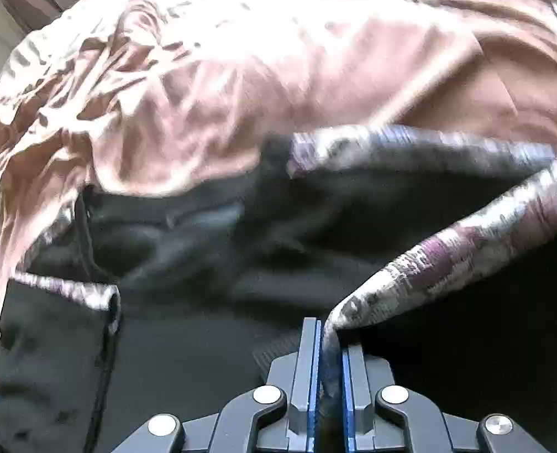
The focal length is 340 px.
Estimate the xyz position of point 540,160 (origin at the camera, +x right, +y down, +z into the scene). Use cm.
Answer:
(12.0, -3.3, 12.9)

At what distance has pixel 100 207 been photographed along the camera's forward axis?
0.249 meters

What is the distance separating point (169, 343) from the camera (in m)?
0.185

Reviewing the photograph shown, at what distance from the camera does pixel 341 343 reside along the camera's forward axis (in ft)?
0.325

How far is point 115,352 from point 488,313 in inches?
8.28

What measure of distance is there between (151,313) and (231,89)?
6.43 inches

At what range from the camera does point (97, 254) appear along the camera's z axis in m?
0.230

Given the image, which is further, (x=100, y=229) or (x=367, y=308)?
(x=100, y=229)

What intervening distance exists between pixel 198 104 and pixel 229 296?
0.485ft

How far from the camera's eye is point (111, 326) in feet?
0.673

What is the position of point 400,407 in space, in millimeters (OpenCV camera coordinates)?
(26, 41, 68)

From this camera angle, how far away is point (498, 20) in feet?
0.627

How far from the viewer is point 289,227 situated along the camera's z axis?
182 mm

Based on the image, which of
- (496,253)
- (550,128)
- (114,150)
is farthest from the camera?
(114,150)

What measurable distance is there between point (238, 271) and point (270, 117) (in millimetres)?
101

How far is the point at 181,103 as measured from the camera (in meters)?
0.253

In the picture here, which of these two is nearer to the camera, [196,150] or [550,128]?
[550,128]
